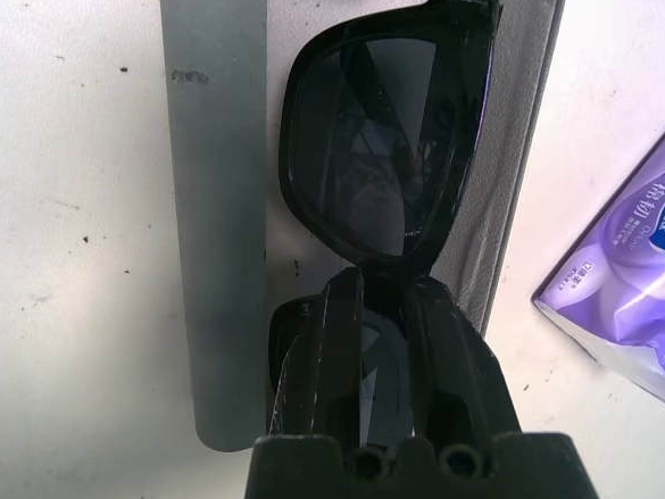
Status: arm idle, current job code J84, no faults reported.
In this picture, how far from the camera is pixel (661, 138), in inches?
8.8
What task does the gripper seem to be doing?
It seems to be reaching down to pick up a pair of sunglasses.
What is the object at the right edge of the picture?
A purple plastic packet
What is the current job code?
J84
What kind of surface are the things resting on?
They are on a whitish surface with small dark specks and marks.
